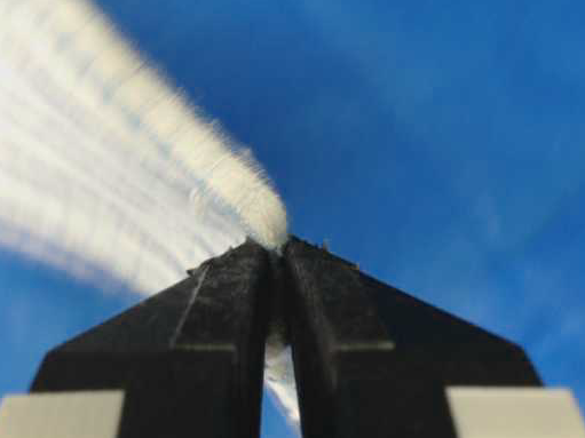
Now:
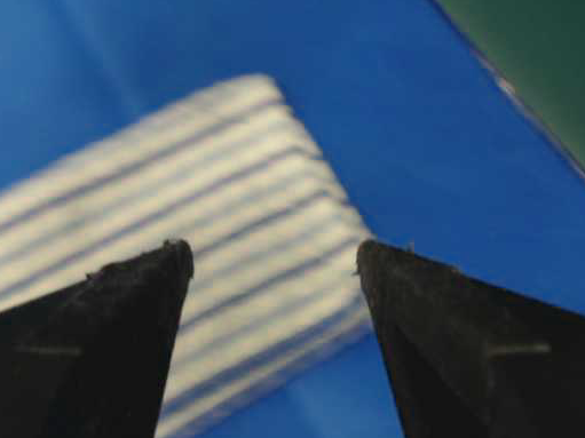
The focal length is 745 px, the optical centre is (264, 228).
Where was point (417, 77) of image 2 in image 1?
out of view
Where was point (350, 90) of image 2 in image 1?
out of view
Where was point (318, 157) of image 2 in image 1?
out of view
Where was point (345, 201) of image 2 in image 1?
out of view
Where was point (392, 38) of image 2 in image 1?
out of view
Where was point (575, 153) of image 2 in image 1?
out of view
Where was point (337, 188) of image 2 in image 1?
out of view
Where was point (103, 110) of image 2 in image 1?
out of view
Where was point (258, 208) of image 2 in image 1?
out of view
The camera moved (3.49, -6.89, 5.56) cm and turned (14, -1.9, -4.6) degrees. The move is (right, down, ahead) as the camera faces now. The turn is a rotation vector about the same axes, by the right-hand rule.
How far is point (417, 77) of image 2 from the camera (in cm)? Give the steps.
Same point in image 1: out of view, so can't triangulate
Estimated depth ≈ 36.0 cm
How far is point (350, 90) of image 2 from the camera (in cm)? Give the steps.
Same point in image 1: out of view, so can't triangulate
Estimated depth ≈ 35.9 cm
